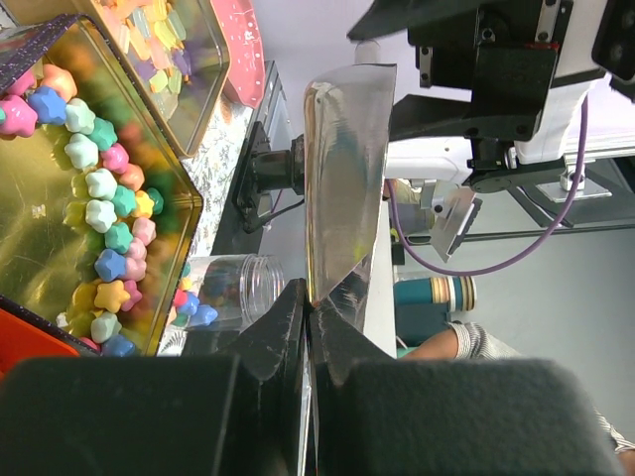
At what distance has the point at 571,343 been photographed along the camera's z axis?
2.616 m

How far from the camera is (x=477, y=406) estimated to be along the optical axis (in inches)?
1.21

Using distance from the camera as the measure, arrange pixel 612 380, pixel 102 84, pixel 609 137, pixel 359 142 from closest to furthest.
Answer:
pixel 359 142 < pixel 102 84 < pixel 609 137 < pixel 612 380

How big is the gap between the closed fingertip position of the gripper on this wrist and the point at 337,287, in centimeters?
2.9

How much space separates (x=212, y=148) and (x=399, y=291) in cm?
242.3

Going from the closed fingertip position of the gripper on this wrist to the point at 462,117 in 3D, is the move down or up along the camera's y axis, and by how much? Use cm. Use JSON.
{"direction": "up", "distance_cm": 10.7}

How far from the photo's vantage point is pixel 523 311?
9.080ft

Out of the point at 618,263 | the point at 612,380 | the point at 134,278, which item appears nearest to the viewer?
the point at 134,278

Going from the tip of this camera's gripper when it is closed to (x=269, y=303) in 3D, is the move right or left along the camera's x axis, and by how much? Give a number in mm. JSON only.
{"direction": "left", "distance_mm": 31}

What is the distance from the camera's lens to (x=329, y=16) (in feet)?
2.310

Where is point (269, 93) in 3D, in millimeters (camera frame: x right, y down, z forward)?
(-78, -285, 748)

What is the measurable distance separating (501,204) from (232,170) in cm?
351.1

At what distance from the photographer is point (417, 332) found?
2.640 meters

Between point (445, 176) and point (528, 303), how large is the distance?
8.718ft

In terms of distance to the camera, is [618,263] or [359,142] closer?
[359,142]

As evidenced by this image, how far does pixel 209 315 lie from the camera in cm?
32.1

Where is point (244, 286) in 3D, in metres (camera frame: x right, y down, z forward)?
(-0.050, 0.034, 0.300)

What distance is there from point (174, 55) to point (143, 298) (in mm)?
256

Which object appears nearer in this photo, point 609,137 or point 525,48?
point 525,48

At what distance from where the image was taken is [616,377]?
248.1 cm

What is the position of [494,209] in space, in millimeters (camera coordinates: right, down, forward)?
(1689, -292, 3534)

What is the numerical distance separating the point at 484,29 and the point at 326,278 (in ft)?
0.756

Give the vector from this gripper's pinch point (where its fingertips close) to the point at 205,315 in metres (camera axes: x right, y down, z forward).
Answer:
(-0.085, 0.044, 0.173)

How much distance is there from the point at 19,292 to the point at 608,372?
10.538 ft

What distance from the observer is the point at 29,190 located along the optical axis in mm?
239

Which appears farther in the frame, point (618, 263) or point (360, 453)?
point (618, 263)

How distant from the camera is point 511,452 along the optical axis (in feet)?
0.094
